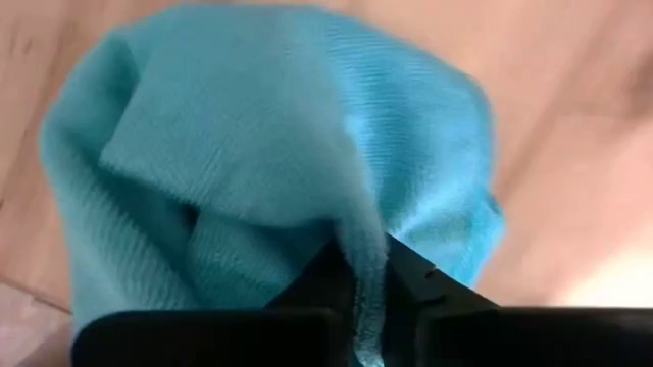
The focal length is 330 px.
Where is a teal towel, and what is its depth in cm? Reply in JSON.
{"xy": [365, 267], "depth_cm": 8.3}
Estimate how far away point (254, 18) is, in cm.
11.3
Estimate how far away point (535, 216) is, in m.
0.141
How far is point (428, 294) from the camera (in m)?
0.062
